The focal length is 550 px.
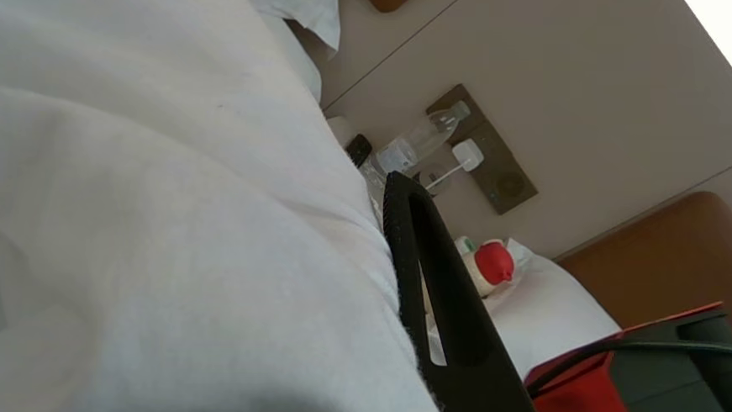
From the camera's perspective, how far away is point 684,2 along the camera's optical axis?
3.010 feet

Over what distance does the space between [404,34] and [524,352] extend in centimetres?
67.3

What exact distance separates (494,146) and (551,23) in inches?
9.50

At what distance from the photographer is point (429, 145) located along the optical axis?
3.747 ft

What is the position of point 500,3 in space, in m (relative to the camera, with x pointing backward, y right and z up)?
(-1.034, 0.245, 0.371)

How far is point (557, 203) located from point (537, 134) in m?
0.140

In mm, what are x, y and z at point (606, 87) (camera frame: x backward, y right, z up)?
(-996, 420, 208)

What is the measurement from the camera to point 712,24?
3.003 feet

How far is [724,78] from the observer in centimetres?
92.4

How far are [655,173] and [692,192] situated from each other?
0.211 feet

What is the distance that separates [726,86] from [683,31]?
111 mm

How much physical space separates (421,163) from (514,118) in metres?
0.206

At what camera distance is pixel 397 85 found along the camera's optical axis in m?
1.156

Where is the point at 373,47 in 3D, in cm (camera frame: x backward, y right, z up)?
(-116.0, 1.5, 33.1)

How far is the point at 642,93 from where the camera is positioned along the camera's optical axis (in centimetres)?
97.5

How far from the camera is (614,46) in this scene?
974 mm

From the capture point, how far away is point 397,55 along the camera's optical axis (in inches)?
44.95

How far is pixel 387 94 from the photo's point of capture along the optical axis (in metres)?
1.170
